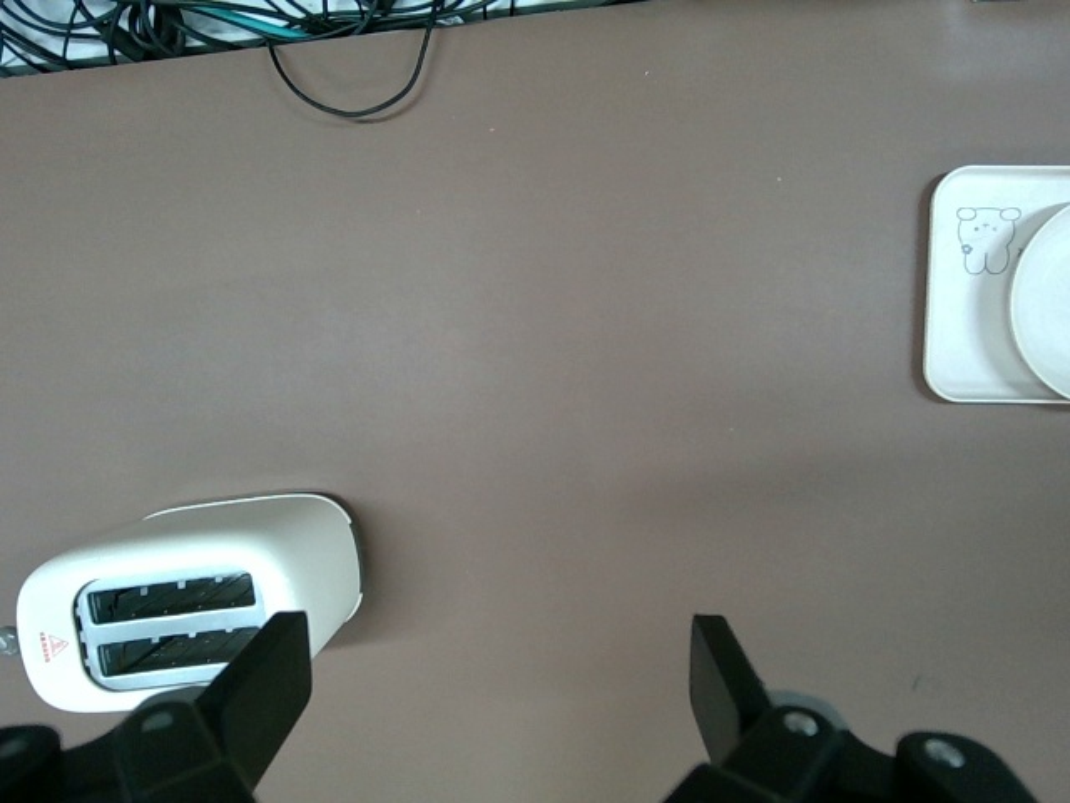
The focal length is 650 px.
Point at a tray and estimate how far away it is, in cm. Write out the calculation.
Pixel: (990, 208)
Endpoints: (996, 166), (996, 402)
Size in pixels = 402 - 166 = 236 px
Physical size ≈ 22.3 cm
Depth = focal length * physical size / size in pixels = 650 * 22.3 / 236 = 61.4 cm
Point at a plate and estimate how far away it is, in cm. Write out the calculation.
Pixel: (1042, 276)
Endpoints: (1039, 228), (1039, 378)
Size in pixels = 378 - 228 = 150 px
Physical size ≈ 14.2 cm
Depth = focal length * physical size / size in pixels = 650 * 14.2 / 150 = 61.5 cm
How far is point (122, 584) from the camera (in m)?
0.497
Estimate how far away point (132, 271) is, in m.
0.626
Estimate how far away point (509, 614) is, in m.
0.642
